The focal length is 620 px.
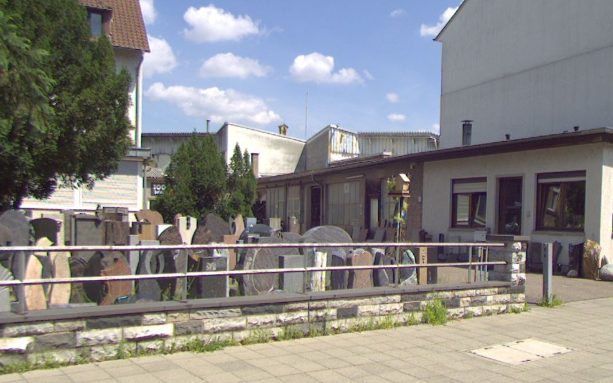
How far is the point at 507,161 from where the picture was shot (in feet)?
56.8

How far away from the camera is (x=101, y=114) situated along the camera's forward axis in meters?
16.6

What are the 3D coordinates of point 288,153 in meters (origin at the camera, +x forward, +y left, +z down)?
(45.23, 1.24, -2.63)

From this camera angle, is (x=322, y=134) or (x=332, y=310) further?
(x=322, y=134)

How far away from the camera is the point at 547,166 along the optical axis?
1604 centimetres

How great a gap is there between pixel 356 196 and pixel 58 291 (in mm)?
19201

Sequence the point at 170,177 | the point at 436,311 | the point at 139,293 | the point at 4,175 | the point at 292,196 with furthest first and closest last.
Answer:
the point at 292,196, the point at 170,177, the point at 4,175, the point at 436,311, the point at 139,293

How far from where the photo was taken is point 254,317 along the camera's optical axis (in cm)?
662

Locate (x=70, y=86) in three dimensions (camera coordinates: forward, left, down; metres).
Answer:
(16.20, 5.85, -2.51)

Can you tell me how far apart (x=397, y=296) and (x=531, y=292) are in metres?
4.64

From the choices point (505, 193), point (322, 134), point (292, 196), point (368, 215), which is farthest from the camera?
point (322, 134)

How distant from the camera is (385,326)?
767cm

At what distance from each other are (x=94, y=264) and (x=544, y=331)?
18.6ft

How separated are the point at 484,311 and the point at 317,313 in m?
3.07

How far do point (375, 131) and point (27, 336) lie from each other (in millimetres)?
38016

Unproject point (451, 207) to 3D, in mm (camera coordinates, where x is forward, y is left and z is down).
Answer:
(19526, -4666, 482)

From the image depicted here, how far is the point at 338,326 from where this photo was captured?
285 inches

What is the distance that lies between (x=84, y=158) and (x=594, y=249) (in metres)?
13.5

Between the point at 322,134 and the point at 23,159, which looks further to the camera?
the point at 322,134

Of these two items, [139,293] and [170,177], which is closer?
[139,293]

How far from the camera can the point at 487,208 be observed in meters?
17.9

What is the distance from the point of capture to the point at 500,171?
57.6 feet

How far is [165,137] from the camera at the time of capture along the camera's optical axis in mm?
47498
